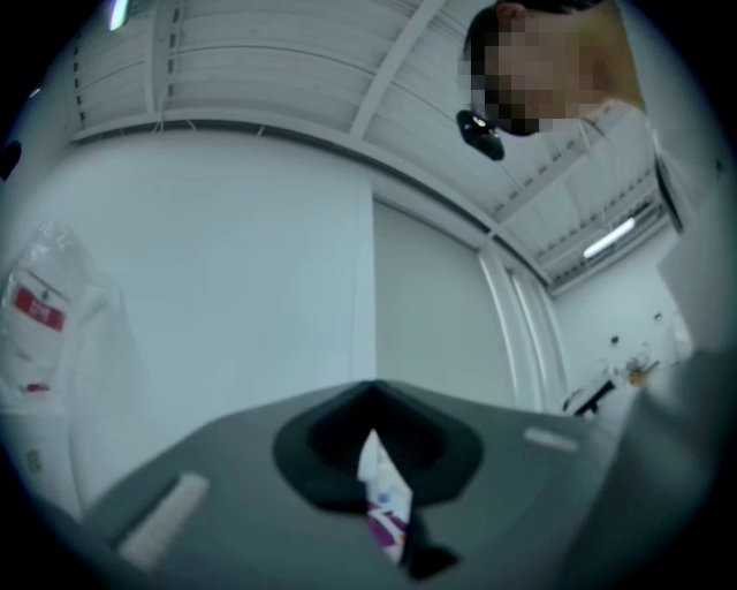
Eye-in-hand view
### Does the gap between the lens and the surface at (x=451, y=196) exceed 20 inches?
yes

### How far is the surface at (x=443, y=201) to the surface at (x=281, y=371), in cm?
About 199.3 centimeters.

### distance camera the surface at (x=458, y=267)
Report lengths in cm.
Depth: 149.8 centimeters.

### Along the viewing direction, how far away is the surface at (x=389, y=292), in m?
0.980 meters.

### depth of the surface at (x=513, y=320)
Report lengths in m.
Estimated at 1.406 meters.

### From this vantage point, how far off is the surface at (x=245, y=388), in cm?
Looks like 38.2 centimeters.

